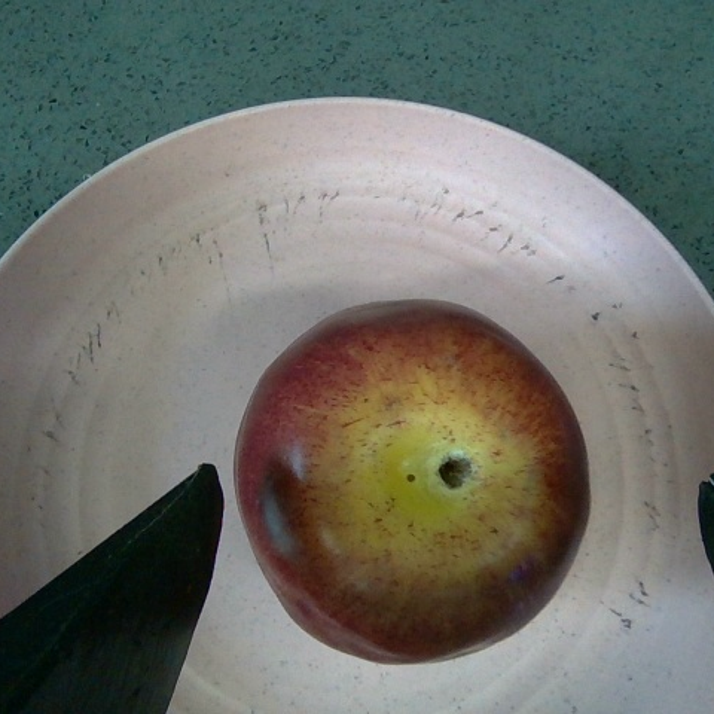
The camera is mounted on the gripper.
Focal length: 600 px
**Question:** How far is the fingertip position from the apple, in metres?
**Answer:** around 0.008 m

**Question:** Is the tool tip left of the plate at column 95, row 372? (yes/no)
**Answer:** no

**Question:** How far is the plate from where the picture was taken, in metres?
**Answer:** around 0.177 m

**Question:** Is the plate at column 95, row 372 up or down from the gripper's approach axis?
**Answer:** down

